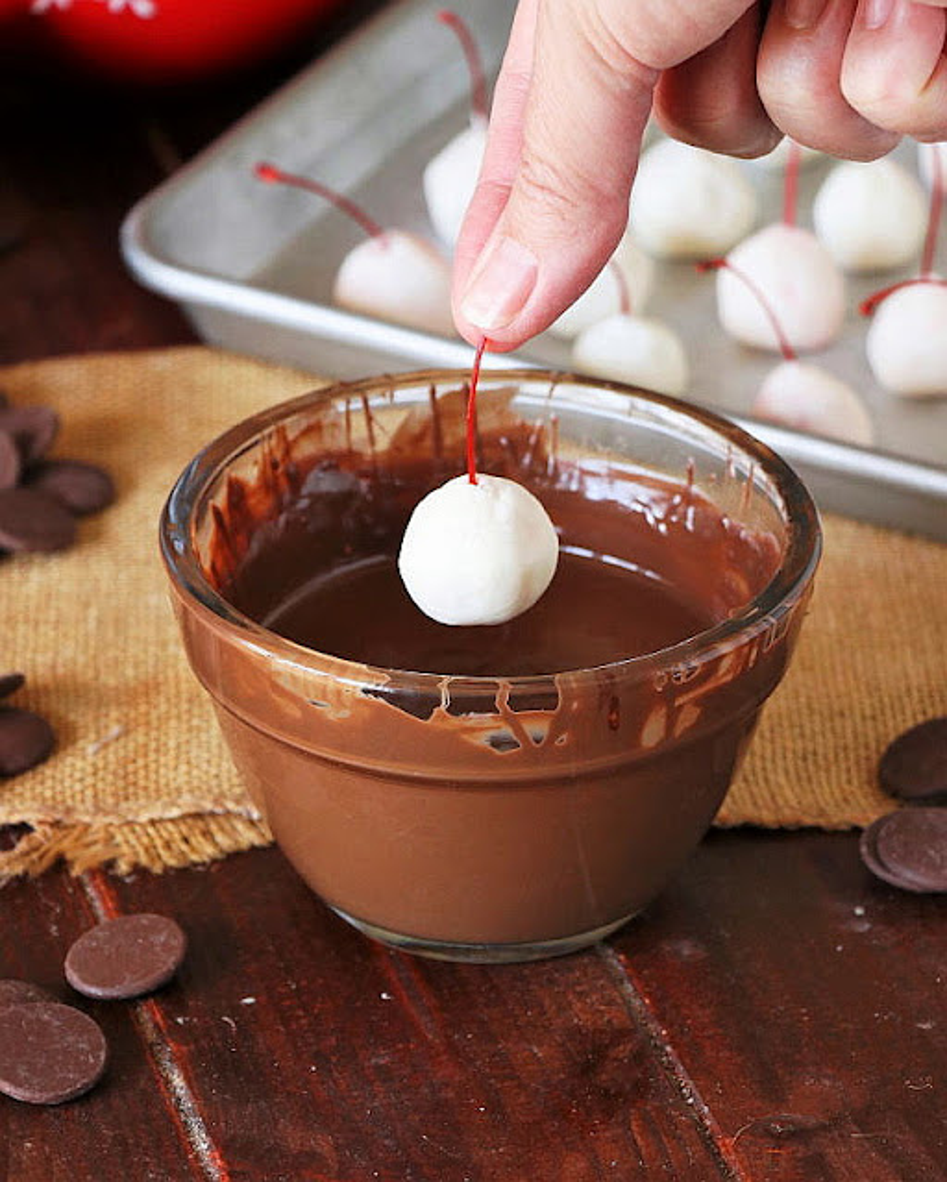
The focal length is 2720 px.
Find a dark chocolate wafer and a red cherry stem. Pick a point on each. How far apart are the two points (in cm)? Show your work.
Dark chocolate wafer: at (126, 957), depth ≈ 42.1 cm
Red cherry stem: at (474, 413), depth ≈ 42.6 cm
Difference across the image ≈ 10.0 cm
Depth difference = 42.6 − 42.1 = 0.5 cm
Distance = √(difference across the image² + depth difference²) = √(10.0² + 0.5²) = 10.0 cm
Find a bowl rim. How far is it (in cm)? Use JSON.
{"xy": [426, 679], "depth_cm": 38.4}
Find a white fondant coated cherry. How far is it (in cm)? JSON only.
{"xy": [383, 265], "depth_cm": 59.8}
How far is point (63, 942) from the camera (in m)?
0.431
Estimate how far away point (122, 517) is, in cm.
54.6
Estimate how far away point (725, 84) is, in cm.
39.0
